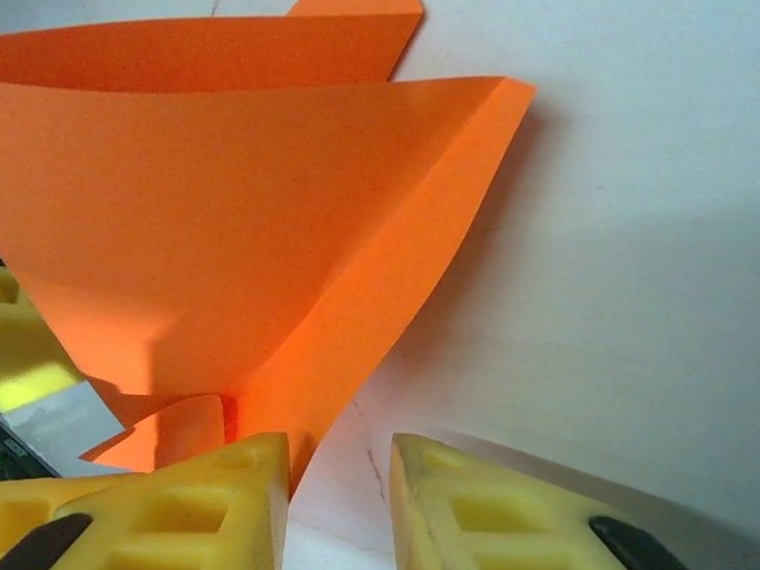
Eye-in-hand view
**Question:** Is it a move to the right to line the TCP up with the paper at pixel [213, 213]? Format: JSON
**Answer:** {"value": false}

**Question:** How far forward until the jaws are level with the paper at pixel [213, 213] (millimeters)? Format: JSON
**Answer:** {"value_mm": 12}

